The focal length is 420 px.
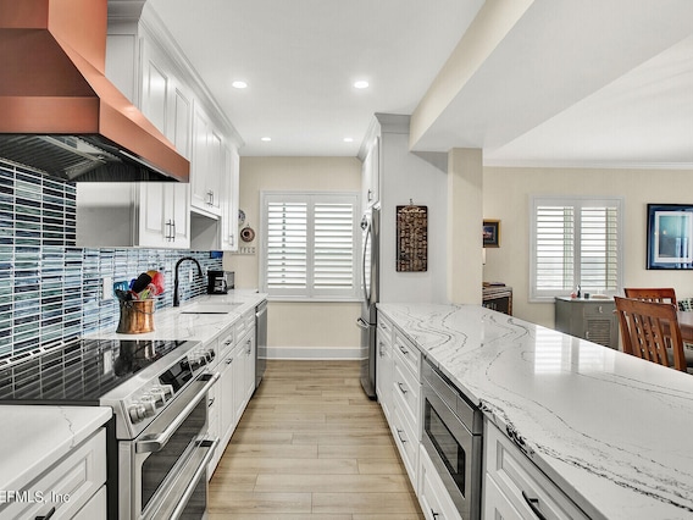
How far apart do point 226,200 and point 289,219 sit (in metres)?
1.44

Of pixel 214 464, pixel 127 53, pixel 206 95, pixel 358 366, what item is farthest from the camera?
pixel 358 366

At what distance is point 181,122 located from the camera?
2.63 metres

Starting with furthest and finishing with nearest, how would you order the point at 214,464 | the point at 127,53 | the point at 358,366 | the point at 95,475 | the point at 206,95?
the point at 358,366 → the point at 206,95 → the point at 214,464 → the point at 127,53 → the point at 95,475

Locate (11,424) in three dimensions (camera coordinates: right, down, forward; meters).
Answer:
(-0.84, 0.41, 1.03)

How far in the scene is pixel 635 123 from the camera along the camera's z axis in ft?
13.5

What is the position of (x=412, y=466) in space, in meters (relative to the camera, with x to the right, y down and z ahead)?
(0.35, 1.09, 2.25)

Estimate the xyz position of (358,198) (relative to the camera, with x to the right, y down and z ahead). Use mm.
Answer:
(140, -769, 5299)

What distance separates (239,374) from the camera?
3053mm

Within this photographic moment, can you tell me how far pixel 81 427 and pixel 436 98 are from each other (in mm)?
2742

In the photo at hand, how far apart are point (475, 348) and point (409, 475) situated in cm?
92

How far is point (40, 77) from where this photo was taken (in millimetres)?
1196

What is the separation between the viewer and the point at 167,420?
143 cm

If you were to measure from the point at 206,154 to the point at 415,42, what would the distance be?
5.62ft

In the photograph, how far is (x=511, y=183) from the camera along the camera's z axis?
560cm

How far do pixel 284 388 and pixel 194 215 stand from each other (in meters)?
1.85

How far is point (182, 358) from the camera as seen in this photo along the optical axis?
1.72m

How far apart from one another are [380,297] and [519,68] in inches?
86.5

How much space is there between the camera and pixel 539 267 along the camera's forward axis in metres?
5.60

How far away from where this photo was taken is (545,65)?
6.74 ft

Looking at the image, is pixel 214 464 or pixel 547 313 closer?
pixel 214 464

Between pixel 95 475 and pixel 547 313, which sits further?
pixel 547 313

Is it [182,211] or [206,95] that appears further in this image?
[206,95]
